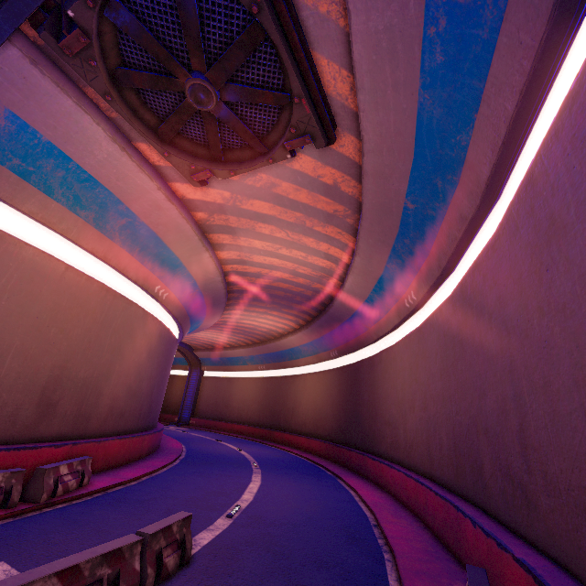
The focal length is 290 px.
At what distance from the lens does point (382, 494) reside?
46.1 ft

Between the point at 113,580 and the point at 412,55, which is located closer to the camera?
the point at 113,580

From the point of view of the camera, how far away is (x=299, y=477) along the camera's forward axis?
1672 centimetres

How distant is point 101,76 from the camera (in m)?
7.74

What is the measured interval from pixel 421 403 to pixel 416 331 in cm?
325

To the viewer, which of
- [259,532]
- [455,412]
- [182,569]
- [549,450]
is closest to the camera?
[549,450]

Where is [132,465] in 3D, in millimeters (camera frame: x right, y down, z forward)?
(-7957, 8546, 14508)

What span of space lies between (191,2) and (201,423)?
156ft

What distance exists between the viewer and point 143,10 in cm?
688

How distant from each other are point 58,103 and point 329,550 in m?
14.7

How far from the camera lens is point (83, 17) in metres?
6.57

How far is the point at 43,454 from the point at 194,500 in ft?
17.7

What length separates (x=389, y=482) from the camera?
14562 millimetres

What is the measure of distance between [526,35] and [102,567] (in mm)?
10503

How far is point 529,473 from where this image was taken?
5555mm

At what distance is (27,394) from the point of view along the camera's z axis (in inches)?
396

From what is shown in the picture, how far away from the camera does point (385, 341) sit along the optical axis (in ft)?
64.6

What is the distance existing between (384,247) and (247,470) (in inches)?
579

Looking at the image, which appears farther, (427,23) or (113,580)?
(427,23)

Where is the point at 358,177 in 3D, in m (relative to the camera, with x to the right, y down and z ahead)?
(2.44, -4.32, 10.92)

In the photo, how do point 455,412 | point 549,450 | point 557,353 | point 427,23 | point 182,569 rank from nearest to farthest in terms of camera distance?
point 557,353, point 549,450, point 427,23, point 182,569, point 455,412

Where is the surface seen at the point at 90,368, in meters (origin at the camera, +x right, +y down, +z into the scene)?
(-8.64, 3.22, 12.48)

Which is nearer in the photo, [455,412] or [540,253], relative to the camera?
[540,253]
